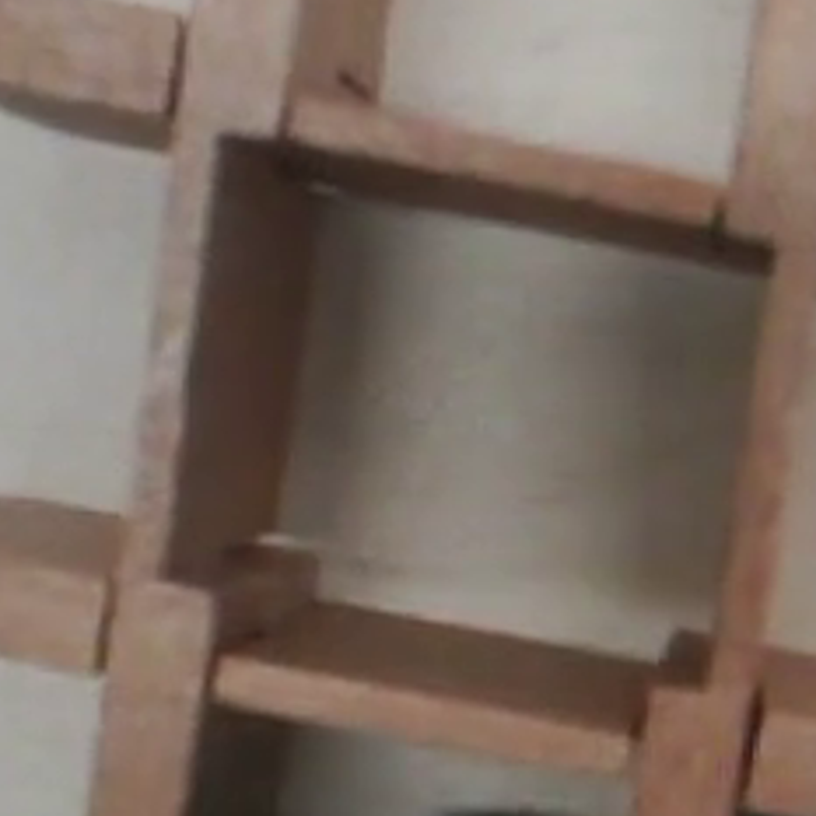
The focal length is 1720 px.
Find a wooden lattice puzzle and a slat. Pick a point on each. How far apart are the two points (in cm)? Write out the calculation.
Wooden lattice puzzle: pixel (183, 600), depth ≈ 10.1 cm
Slat: pixel (344, 667), depth ≈ 10.7 cm
Gap across the image ≈ 0.9 cm
Depth gap = 10.7 − 10.1 = 0.6 cm
Total distance = √(gap across the image² + depth gap²) = √(0.9² + 0.6²) = 1.1 cm
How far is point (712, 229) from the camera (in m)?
0.101
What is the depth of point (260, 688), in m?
0.104
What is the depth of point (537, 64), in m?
0.123
